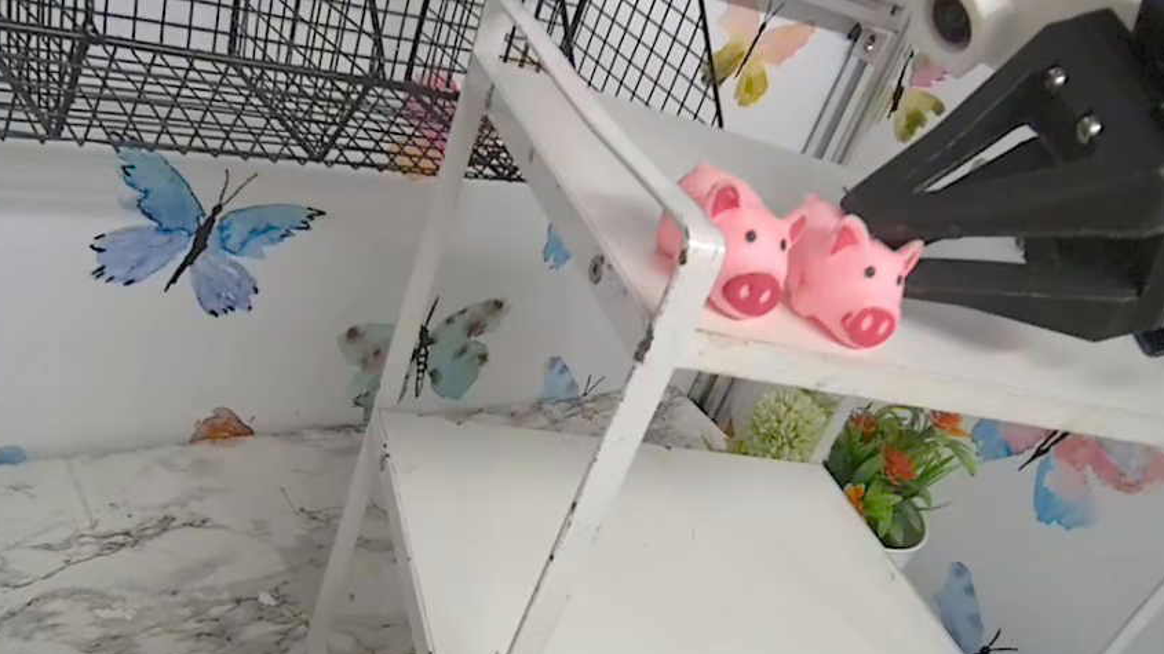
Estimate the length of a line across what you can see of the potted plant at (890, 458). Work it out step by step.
Real size ≈ 7.3 cm
Edge pixels: (846, 426), (933, 489)
Size in pixels = sqrt((933 - 846)^2 + (489 - 426)^2) = 107 px
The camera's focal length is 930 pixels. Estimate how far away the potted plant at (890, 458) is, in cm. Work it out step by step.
Depth = focal length * real size / size in pixels = 930 * 7.3 / 107 = 63.4 cm
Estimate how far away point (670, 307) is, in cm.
22.7
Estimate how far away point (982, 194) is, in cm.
23.3
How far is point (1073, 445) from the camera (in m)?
0.753
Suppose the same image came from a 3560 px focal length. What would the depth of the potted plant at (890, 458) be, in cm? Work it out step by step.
Depth = focal length * real size / size in pixels = 3560 * 7.3 / 107 = 242.9 cm
